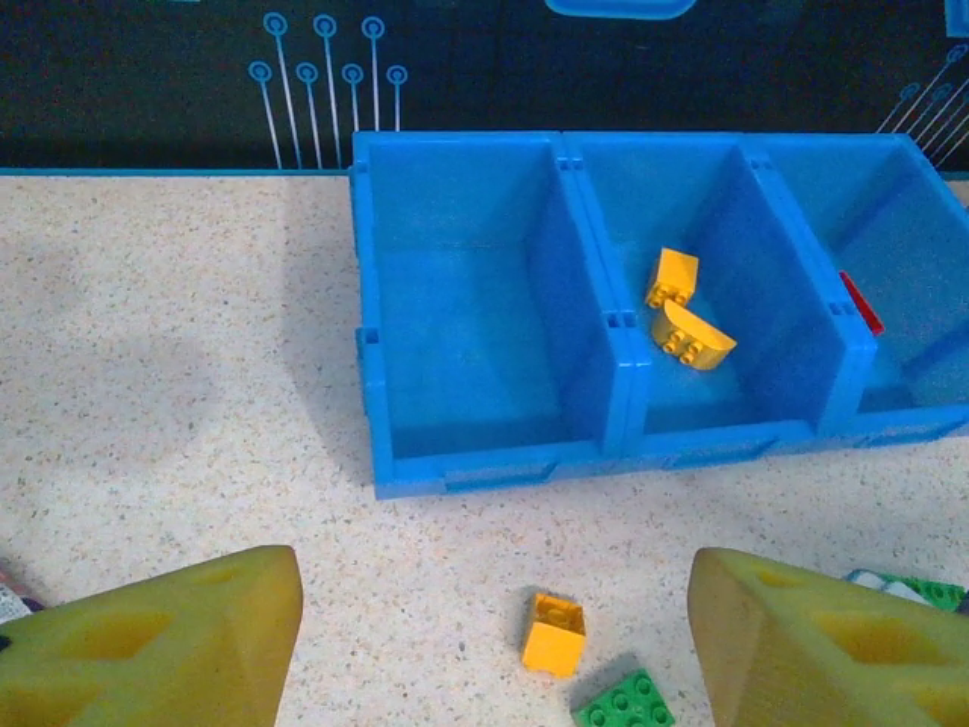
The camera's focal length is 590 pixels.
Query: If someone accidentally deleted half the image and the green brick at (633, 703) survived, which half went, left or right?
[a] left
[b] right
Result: [a] left
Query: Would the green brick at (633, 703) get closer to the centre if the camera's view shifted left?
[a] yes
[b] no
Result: [b] no
